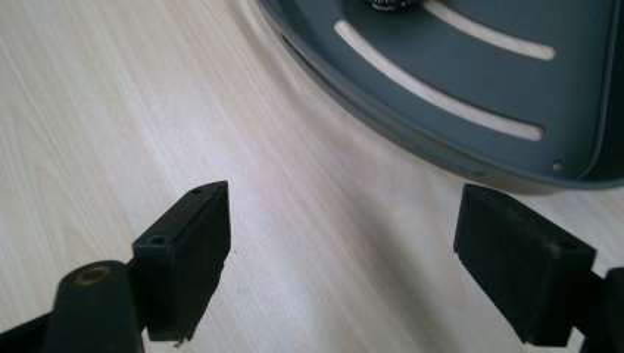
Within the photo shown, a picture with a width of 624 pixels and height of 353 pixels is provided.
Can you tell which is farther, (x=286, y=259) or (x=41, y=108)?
(x=41, y=108)

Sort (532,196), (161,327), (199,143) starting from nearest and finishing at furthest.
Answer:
1. (161,327)
2. (532,196)
3. (199,143)

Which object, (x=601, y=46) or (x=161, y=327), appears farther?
(x=601, y=46)

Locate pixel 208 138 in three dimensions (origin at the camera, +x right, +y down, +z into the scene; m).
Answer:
(-0.058, -0.021, 0.180)

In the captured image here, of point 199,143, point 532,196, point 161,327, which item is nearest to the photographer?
point 161,327

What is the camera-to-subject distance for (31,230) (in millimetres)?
192

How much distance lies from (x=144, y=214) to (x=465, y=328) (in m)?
0.178

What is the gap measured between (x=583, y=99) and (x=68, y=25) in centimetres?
29.4

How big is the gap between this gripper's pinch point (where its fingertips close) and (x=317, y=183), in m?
0.056

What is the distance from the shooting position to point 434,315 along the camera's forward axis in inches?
6.01

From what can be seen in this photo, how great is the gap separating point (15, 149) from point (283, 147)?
0.173 metres

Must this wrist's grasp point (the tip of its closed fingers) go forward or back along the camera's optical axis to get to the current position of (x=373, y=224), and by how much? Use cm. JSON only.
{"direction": "forward", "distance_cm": 4.9}

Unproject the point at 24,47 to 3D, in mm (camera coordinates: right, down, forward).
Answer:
(-186, -83, 206)

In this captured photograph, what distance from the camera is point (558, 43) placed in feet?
0.507

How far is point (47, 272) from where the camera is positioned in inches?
7.40

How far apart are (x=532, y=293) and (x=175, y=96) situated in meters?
0.187

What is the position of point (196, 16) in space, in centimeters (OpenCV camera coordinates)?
(-6.8, -9.4, 18.8)

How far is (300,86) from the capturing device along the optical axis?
0.174 meters

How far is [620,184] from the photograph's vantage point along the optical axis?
11.8cm

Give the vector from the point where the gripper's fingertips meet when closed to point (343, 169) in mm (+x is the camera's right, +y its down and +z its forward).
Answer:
(8, -10, 54)

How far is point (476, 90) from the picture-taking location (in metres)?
0.158

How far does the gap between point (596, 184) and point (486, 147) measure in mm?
45

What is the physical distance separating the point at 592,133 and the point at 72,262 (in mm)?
283

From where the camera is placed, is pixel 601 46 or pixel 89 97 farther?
pixel 89 97

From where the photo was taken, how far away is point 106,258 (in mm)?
183

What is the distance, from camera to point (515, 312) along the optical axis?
0.240 ft

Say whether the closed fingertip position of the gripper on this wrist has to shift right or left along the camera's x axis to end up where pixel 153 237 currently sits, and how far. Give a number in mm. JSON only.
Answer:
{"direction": "left", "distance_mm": 42}
